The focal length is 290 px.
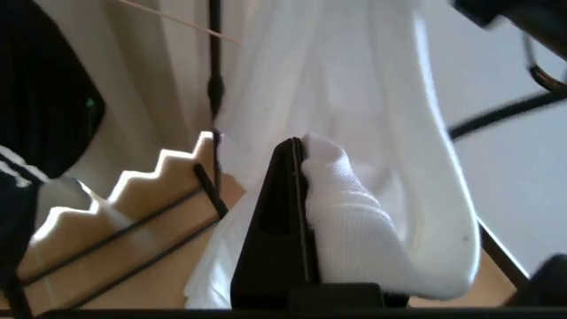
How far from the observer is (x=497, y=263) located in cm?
139.2

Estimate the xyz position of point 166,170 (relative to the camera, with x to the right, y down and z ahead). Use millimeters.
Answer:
(-530, 58, 1339)

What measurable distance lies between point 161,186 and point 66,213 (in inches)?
14.85

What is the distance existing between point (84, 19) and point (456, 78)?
1.276 meters

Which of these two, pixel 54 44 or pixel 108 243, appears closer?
pixel 54 44

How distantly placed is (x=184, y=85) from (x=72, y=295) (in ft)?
2.887

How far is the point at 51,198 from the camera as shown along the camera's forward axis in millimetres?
1019

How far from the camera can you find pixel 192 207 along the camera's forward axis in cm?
128.1

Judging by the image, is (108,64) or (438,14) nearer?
(108,64)

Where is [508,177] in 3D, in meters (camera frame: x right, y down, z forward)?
(0.921, 0.081, 1.171)

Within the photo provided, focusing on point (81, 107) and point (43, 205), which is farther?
point (43, 205)

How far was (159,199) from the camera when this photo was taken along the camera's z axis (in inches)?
50.13

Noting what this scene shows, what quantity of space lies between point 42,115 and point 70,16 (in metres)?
0.227

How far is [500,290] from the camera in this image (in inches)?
53.24

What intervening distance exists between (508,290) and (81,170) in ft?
6.096

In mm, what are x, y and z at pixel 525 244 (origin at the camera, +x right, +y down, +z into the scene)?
(1041, 368, 1228)

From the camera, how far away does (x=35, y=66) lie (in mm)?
464

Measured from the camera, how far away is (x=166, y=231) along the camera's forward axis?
3.994 feet

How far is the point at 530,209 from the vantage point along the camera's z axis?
3.782 ft

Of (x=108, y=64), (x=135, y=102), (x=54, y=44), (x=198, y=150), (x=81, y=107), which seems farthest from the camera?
(x=198, y=150)

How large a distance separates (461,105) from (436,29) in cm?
33.2

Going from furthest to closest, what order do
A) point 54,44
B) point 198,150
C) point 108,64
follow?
point 198,150
point 108,64
point 54,44

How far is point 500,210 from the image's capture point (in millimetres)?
1259
